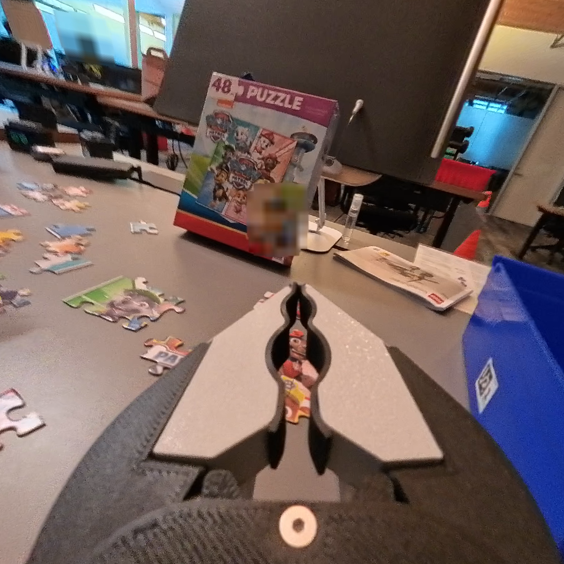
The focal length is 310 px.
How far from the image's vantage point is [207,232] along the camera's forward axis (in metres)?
0.456

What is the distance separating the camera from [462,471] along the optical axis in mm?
56

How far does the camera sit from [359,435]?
2.52 inches

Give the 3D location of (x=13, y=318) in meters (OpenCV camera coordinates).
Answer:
(-0.214, 0.032, 0.259)

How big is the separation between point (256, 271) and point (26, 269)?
0.238 metres

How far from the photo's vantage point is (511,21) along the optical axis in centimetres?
503.6

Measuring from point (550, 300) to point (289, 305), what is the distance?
0.343m

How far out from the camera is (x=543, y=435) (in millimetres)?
135

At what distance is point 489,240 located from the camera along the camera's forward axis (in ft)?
14.510

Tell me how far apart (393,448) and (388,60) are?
51.9 centimetres

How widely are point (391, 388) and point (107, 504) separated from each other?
0.065 m

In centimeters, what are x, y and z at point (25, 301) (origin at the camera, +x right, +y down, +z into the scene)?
(-22.0, 2.0, 28.0)

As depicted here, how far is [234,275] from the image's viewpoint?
0.399 metres

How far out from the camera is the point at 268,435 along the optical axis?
0.218 feet

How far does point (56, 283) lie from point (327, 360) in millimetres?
321

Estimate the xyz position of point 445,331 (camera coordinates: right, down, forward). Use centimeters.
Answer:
(20.6, 6.4, 36.7)

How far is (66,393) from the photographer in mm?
202

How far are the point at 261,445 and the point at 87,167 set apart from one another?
2.396 ft
